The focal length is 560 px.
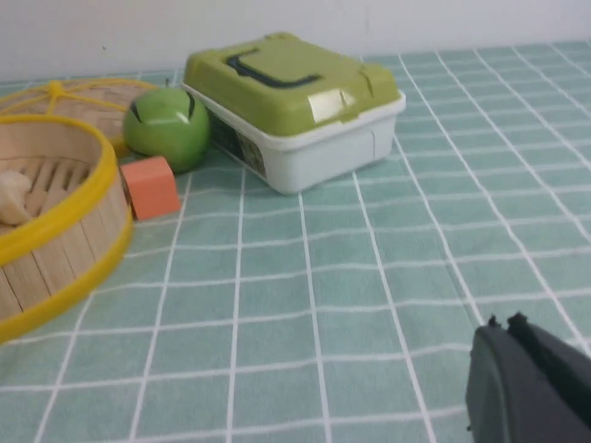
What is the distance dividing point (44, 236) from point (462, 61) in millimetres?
543

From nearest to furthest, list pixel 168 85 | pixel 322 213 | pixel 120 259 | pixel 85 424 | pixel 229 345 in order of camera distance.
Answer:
pixel 85 424 → pixel 229 345 → pixel 120 259 → pixel 322 213 → pixel 168 85

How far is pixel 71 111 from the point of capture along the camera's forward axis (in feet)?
1.855

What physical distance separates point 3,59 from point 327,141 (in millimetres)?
527

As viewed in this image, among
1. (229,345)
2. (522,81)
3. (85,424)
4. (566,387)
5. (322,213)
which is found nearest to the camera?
(566,387)

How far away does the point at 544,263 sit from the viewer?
36.1 centimetres

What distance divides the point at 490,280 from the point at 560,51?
1.523 feet

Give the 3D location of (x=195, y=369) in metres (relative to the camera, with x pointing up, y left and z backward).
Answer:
(-0.082, 0.055, -0.306)

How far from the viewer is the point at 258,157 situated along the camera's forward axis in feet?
1.488

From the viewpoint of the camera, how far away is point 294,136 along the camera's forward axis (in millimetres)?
417

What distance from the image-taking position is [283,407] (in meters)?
0.280

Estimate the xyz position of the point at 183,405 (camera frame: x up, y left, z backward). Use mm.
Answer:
(-95, 58, -286)

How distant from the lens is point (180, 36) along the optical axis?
0.727 m

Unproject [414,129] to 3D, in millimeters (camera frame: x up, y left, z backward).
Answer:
(89, -114, -541)

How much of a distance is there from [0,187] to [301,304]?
9.11 inches

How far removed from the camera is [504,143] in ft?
1.652

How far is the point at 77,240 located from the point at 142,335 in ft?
0.245

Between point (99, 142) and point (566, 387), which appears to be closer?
point (566, 387)

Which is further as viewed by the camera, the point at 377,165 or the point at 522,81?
the point at 522,81

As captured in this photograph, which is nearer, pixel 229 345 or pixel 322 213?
pixel 229 345

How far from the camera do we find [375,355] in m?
0.305

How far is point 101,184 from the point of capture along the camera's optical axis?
36.9 centimetres

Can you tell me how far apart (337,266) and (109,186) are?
0.535 feet
